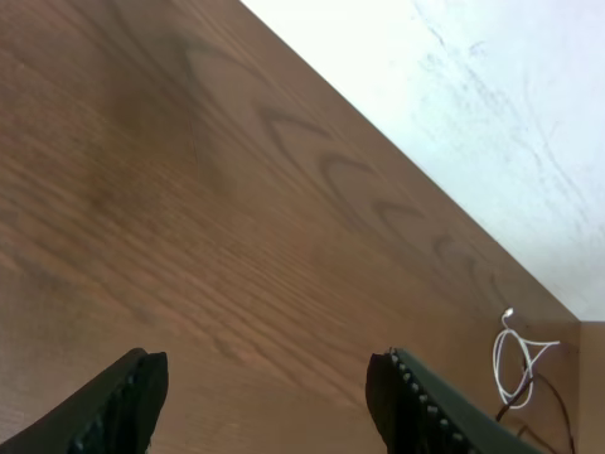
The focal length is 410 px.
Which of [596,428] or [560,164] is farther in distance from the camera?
[596,428]

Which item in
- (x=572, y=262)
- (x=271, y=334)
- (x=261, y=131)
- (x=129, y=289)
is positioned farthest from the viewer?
(x=572, y=262)

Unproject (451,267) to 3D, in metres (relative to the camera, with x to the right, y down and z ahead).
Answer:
(0.226, 0.063, 0.644)

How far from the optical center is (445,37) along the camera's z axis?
0.43m

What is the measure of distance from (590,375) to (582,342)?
70 mm

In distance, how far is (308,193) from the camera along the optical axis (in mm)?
469

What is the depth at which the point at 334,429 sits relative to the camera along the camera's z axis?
17.50 inches

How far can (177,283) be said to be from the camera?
1.150ft

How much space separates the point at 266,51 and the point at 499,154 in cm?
33.2

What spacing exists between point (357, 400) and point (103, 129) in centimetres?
38.8

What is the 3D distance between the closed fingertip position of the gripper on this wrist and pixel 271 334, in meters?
0.32

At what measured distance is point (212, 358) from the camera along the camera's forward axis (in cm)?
36.2

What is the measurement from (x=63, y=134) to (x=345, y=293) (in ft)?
1.09

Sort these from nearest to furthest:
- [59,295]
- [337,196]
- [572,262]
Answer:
[59,295]
[337,196]
[572,262]

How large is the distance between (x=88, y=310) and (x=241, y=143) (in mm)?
216

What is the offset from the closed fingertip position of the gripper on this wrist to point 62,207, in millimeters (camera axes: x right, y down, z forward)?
(-174, -49, 203)

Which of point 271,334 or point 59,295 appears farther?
point 271,334

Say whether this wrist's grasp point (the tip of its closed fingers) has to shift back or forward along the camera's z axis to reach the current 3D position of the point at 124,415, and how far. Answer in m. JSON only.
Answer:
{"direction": "back", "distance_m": 0.018}

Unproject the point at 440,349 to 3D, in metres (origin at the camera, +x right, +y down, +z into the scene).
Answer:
(0.193, 0.173, 0.592)

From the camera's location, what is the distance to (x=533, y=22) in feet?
1.29

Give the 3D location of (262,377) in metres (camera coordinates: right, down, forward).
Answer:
(-0.039, 0.146, 0.394)

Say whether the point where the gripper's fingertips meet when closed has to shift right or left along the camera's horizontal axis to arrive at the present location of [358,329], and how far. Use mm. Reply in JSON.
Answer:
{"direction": "right", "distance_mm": 74}

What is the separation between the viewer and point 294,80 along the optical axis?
0.48 m

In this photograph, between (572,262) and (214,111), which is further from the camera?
(572,262)

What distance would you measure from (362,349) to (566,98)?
355 millimetres

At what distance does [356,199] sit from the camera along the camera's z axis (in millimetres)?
521

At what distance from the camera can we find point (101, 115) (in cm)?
32.7
